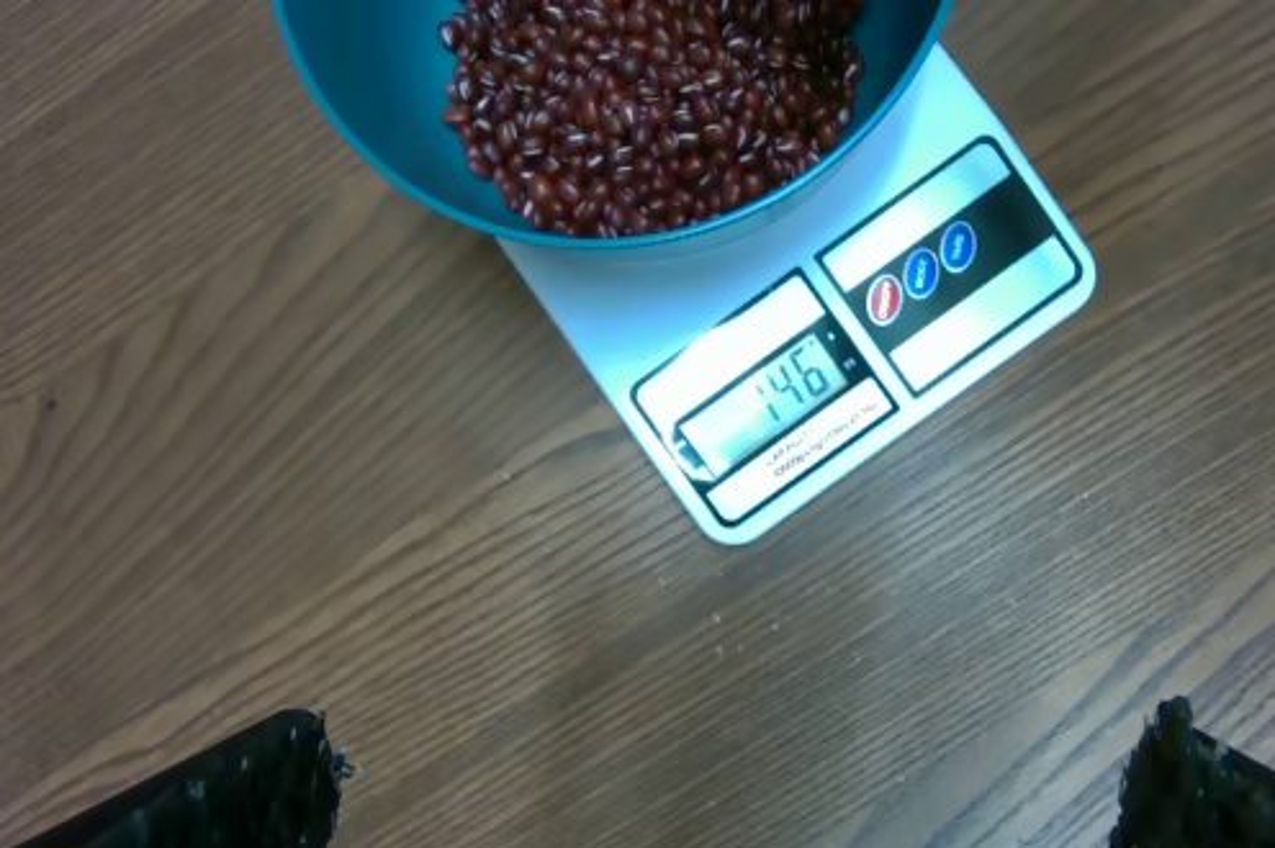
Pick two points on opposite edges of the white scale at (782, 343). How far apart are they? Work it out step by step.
Actual span: about 15.2 cm
Edge pixels: (613, 402), (1003, 130)
Apparent span = sqrt((1003 - 613)^2 + (402 - 130)^2) = 475 px
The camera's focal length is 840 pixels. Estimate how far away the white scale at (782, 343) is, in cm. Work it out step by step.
Distance = focal length * actual span / apparent span = 840 * 15.2 / 475 = 26.9 cm
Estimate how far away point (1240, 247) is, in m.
0.28
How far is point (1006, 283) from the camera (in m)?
0.27
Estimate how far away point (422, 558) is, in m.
0.29
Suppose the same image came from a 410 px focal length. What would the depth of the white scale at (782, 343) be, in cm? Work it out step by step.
Distance = focal length * actual span / apparent span = 410 * 15.2 / 475 = 13.1 cm
